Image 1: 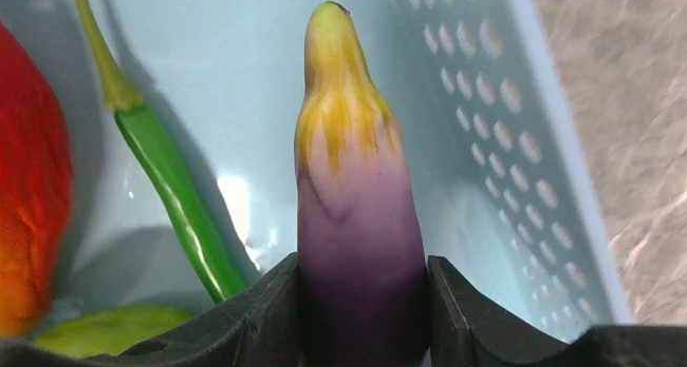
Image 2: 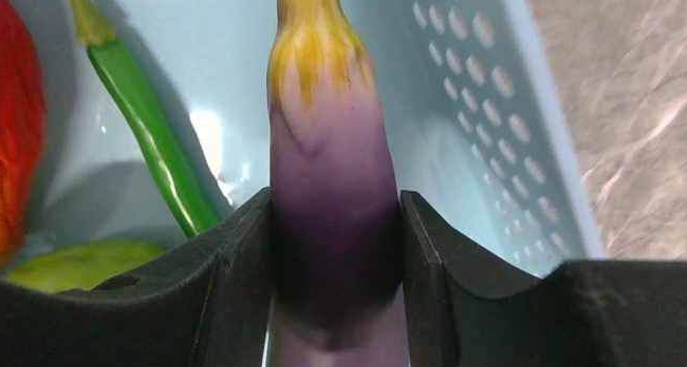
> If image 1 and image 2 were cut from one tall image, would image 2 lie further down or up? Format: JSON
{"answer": "down"}
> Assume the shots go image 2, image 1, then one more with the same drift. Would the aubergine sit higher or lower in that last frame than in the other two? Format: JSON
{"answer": "lower"}
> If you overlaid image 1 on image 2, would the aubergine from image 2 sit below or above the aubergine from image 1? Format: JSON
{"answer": "above"}
